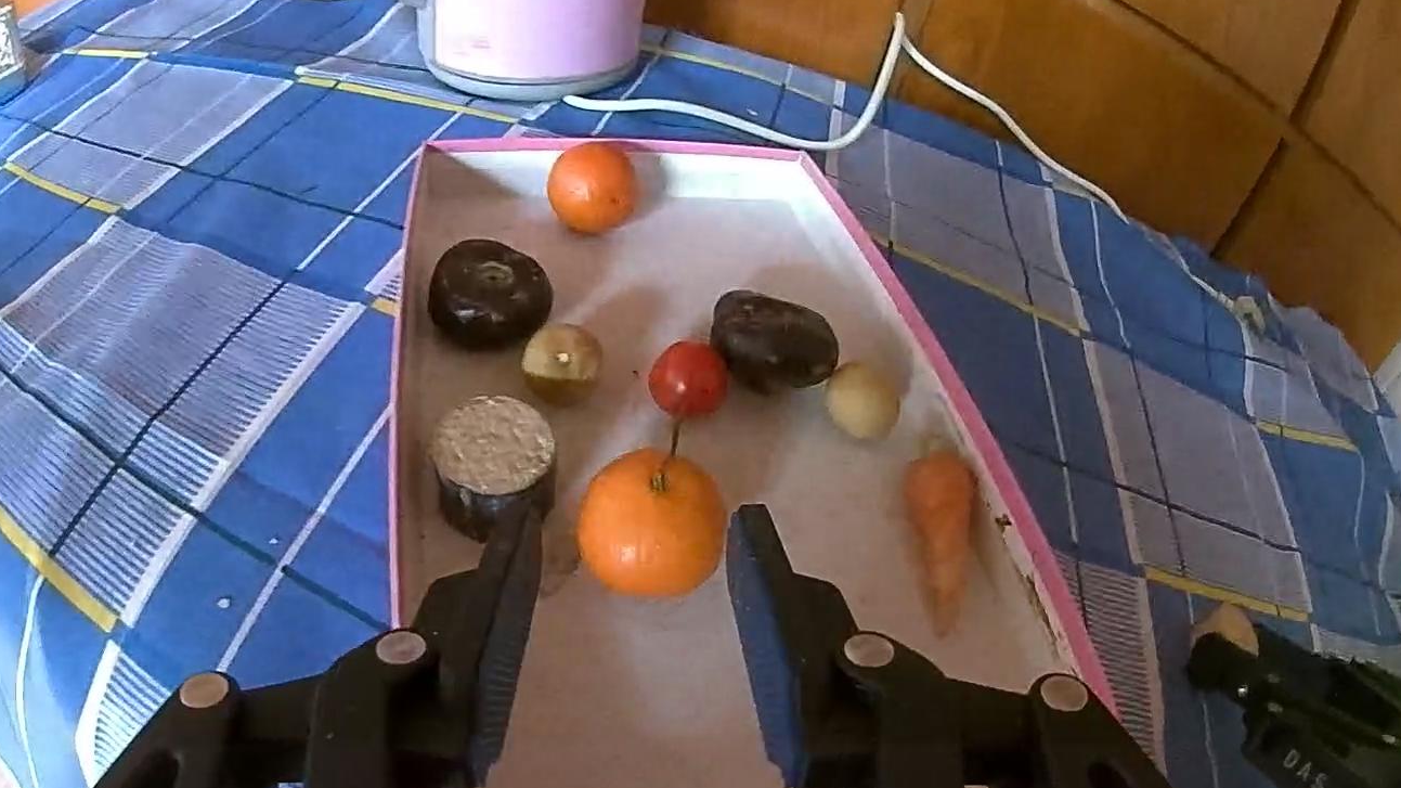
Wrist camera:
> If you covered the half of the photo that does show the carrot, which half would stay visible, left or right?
left
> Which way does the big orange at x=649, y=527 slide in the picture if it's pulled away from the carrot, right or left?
left
